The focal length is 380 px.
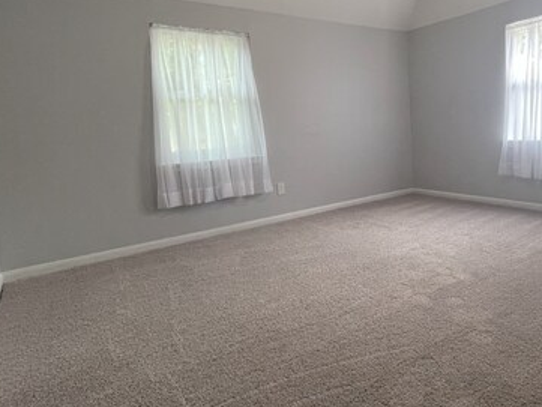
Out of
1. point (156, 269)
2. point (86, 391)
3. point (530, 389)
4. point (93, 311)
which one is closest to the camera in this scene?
point (530, 389)

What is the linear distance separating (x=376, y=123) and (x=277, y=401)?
3921 millimetres

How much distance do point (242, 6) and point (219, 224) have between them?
87.3 inches

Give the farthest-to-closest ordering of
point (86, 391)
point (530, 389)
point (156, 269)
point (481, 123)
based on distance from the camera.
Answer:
1. point (481, 123)
2. point (156, 269)
3. point (86, 391)
4. point (530, 389)

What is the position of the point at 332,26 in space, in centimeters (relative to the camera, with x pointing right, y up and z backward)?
(75, 214, -427)

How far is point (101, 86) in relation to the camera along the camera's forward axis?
11.3 ft

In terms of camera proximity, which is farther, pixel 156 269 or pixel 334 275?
pixel 156 269

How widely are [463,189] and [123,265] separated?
3.77 meters

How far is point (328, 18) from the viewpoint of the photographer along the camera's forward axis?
4.20m

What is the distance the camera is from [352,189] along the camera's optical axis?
474 cm

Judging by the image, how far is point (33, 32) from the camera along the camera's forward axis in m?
3.21

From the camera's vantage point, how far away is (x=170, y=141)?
3668 millimetres

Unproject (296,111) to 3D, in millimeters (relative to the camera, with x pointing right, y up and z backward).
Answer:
(321, 1055, -4219)

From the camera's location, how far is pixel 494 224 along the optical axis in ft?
10.9

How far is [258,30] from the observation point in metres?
3.89

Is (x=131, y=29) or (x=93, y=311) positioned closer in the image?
(x=93, y=311)

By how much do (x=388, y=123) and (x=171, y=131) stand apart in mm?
2771

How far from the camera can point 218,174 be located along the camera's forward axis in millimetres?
3872

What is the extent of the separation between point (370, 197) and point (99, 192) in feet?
9.87

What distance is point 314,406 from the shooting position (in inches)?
58.5

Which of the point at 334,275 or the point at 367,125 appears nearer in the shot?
the point at 334,275

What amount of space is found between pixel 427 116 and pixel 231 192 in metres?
2.80

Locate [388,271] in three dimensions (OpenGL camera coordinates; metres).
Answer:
(0.84, -0.47, -2.61)
